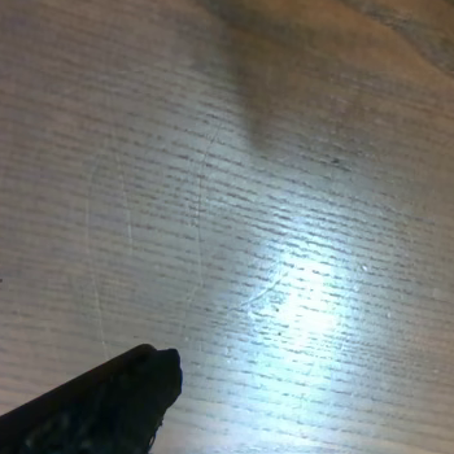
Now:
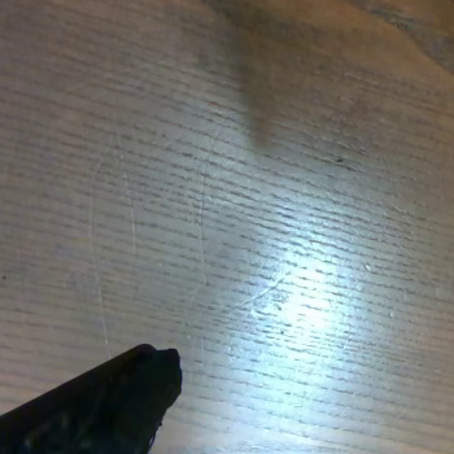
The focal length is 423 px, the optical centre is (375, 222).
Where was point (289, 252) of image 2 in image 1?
[286, 253]
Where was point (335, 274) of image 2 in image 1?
[332, 275]
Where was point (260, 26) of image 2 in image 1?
[255, 28]
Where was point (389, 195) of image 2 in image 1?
[386, 196]
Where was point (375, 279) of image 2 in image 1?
[372, 280]
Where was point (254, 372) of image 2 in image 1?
[252, 374]
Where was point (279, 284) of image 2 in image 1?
[276, 285]
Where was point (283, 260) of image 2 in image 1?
[280, 261]
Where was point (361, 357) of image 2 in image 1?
[359, 358]
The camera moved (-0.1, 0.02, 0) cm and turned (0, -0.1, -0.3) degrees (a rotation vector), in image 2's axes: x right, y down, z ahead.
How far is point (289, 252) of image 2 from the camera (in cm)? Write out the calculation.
Match in image 1: (286, 253)
Lens distortion: small
With the camera's turn undone = (286, 253) rotated by (0, 0.1, 0.3) degrees = (287, 253)
Shift in x = 287 - 289 = -2 px, too small to triangulate
Estimated depth ≈ 16.3 cm
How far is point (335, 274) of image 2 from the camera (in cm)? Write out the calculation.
Match in image 1: (332, 275)
Lens distortion: small
With the camera's turn undone = (332, 275) rotated by (0, 0.1, 0.3) degrees = (332, 275)
Shift in x = 332 - 335 = -3 px, too small to triangulate
Estimated depth ≈ 16.9 cm
